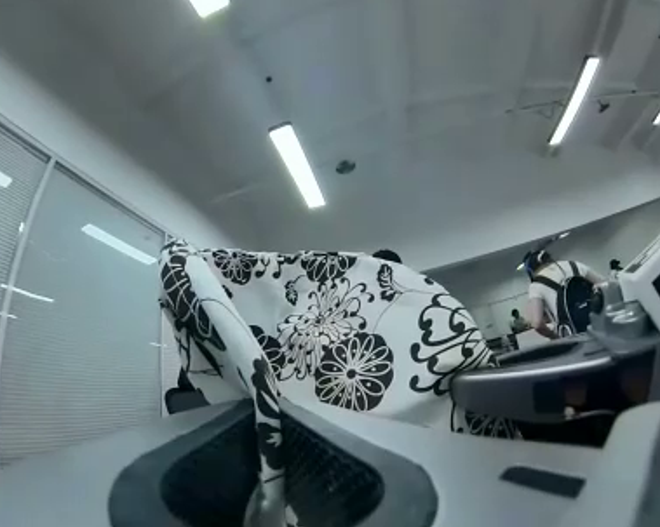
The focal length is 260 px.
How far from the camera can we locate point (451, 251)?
363.2cm

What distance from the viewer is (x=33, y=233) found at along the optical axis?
2.586ft

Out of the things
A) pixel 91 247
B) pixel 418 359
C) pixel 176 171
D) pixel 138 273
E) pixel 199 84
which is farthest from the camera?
pixel 176 171

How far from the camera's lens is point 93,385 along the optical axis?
3.129 feet

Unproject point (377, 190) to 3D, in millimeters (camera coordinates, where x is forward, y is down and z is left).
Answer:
(4108, -1120, -747)

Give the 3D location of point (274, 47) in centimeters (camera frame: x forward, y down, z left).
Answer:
(198.2, -198.2, 39.0)

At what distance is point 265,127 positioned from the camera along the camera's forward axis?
2700 mm

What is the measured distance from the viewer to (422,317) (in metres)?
0.212

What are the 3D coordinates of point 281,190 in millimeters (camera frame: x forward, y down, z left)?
(3609, -1041, 659)

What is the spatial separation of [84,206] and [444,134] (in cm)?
413.9

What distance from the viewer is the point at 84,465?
0.148ft

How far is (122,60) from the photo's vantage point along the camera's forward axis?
146.5 centimetres

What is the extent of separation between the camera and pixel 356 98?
8.949 feet

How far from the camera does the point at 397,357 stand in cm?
20.3

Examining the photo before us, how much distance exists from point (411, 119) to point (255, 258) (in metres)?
3.603

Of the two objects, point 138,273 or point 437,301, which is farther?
point 138,273

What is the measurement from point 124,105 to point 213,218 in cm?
160.7

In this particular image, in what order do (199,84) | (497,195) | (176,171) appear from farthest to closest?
(497,195), (176,171), (199,84)

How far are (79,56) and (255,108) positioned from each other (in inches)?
68.37

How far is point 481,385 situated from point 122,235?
201.8 centimetres

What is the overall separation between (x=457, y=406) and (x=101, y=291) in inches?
68.94

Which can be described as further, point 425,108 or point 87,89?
point 425,108

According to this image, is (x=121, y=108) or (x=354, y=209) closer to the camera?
(x=121, y=108)
